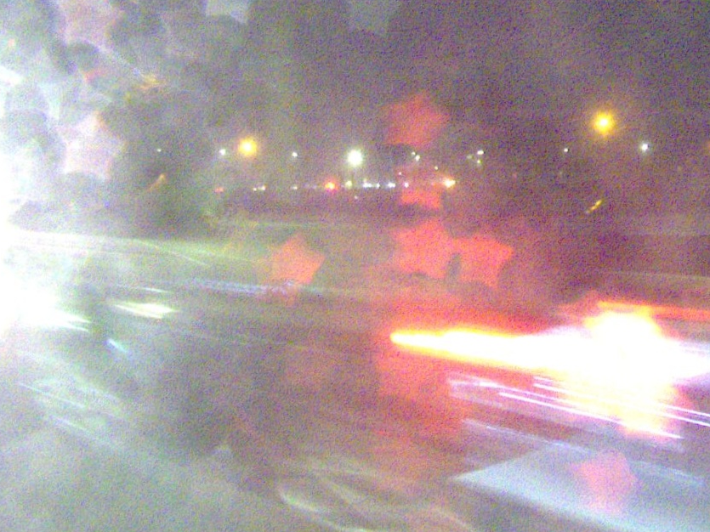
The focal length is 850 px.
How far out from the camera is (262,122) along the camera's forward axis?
1051cm

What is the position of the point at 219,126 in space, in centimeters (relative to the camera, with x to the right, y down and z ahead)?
(-428, -439, 2787)

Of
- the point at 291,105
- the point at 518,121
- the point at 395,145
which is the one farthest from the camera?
the point at 395,145

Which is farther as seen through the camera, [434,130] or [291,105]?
[434,130]

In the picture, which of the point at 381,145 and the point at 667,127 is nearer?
the point at 667,127

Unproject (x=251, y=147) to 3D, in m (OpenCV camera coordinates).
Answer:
(-3.25, -3.73, 27.79)

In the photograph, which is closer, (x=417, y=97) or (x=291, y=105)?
(x=291, y=105)

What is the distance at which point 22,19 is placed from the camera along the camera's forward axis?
1928cm

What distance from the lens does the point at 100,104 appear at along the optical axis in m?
31.7

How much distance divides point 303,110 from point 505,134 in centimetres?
1076

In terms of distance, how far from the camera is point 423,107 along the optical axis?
21.2 m

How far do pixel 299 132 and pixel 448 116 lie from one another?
966cm

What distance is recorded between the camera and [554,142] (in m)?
20.6

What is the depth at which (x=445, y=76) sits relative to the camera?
22.0m

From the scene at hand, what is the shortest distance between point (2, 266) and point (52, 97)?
15.8m

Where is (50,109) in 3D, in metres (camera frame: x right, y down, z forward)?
(-10.03, -5.17, 29.67)

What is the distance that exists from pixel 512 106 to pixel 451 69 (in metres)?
2.80

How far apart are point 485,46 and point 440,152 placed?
3.43 metres

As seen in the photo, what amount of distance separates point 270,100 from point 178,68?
7.62 m

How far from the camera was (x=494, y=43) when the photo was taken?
2144 cm

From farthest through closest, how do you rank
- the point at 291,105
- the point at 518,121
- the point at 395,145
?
the point at 395,145
the point at 518,121
the point at 291,105

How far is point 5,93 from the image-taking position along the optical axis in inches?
784

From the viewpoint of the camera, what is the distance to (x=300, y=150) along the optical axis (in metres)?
10.4
